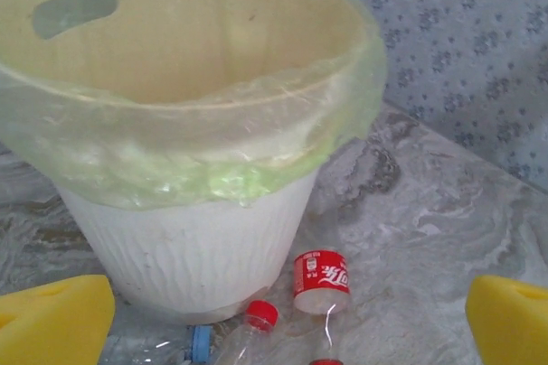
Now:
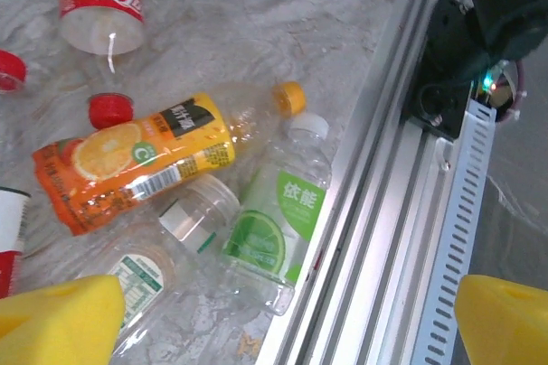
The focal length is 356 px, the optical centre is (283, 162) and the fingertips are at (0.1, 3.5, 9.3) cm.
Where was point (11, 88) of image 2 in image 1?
[264, 329]
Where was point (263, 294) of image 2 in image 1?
out of view
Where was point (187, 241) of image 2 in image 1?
out of view
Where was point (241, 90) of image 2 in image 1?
out of view
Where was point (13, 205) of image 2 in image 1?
out of view
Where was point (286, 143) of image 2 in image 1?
out of view
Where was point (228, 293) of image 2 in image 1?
out of view
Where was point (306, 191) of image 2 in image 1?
out of view
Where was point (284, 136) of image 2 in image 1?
out of view
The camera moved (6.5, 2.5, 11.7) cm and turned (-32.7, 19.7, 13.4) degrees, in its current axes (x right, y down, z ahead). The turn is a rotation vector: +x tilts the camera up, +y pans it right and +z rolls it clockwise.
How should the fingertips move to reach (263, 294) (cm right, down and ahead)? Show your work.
Match in image 1: out of view, so can't triangulate
Depth ≈ 24.3 cm
Right of the camera = (x - centre x) × depth / focal length = (263 - 283) × 24.3 / 356 = -1.4 cm
Down from the camera = (y - centre y) × depth / focal length = (294 - 162) × 24.3 / 356 = 9.0 cm
From the fingertips = (right, down, depth) - fingertips = (-1.4, 9.0, 24.3) - (0.1, 3.5, 9.3) = (-1.5, 5.5, 15.0) cm
Would closing now pinch that exact spot? no
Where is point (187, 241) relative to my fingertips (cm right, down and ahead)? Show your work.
Match in image 1: out of view, so can't triangulate
Depth ≈ 25.4 cm
Right of the camera = (x - centre x) × depth / focal length = (187 - 283) × 25.4 / 356 = -6.8 cm
Down from the camera = (y - centre y) × depth / focal length = (241 - 162) × 25.4 / 356 = 5.6 cm
From the fingertips = (right, down, depth) - fingertips = (-6.8, 5.6, 25.4) - (0.1, 3.5, 9.3) = (-6.9, 2.1, 16.1) cm
Would closing now pinch that exact spot? no
